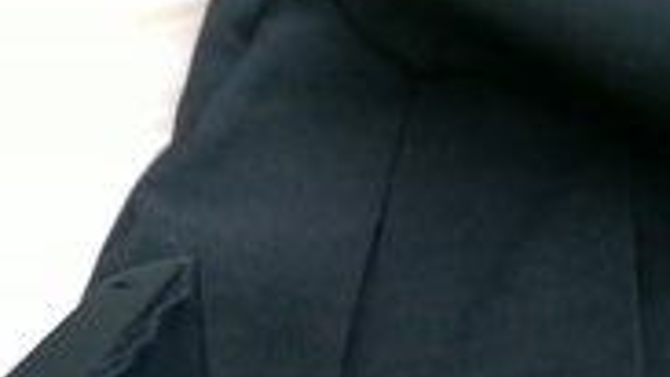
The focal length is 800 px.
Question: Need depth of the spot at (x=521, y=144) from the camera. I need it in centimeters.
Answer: Roughly 21.3 centimetres.

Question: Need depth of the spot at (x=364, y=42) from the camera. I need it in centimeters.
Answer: Roughly 22.1 centimetres.

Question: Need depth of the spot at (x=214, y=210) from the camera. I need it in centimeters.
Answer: Roughly 19.6 centimetres.

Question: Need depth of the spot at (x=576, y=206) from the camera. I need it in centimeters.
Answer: Roughly 20.4 centimetres.

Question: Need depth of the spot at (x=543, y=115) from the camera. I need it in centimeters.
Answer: Roughly 21.8 centimetres.

